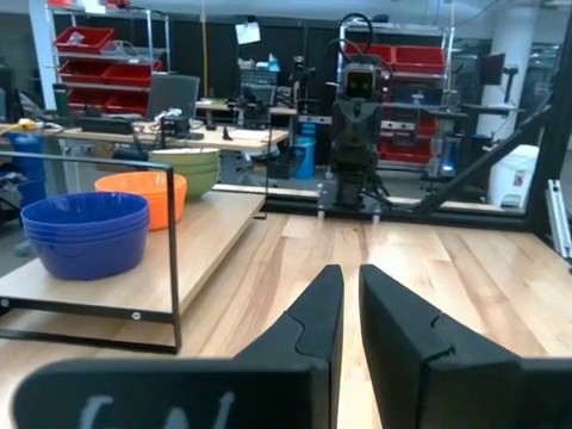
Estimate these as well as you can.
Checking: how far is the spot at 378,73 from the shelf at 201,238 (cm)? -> 35.0 cm.
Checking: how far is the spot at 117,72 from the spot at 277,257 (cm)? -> 388.7 cm.
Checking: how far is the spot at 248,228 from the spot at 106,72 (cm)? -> 375.9 cm.
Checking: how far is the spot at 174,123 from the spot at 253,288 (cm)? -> 194.1 cm.
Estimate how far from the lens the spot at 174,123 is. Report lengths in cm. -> 224.3 cm.
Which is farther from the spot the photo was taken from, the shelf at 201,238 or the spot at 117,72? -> The spot at 117,72.
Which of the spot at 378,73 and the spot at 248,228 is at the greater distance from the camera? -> The spot at 248,228.
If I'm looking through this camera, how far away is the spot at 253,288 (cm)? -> 49.4 cm.
